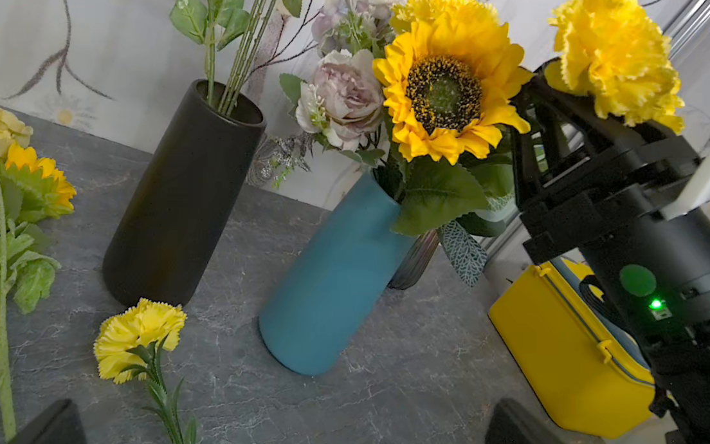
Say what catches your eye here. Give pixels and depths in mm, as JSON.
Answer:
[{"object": "yellow carnation", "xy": [611, 54], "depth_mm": 243}]

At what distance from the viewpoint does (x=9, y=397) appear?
0.821ft

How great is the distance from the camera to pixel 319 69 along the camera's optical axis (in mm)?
271

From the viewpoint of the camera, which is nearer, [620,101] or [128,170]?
[620,101]

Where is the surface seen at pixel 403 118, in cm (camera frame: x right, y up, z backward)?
(2.6, 5.6, -25.1)

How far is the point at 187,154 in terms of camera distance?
0.323m

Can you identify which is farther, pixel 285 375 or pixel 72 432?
pixel 285 375

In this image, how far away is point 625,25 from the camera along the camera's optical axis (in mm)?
242

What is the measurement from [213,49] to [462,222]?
0.824 feet

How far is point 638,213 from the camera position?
0.726 ft

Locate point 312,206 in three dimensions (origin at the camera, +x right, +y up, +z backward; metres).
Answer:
(-0.077, 0.027, -0.741)

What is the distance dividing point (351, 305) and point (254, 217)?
9.99 inches

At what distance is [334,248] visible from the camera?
40.8cm

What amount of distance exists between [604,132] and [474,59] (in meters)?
0.080

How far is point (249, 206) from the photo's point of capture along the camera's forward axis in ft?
2.067

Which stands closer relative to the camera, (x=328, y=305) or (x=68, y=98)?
(x=328, y=305)

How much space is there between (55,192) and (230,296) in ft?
0.687

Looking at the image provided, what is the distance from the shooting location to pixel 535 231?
253 mm
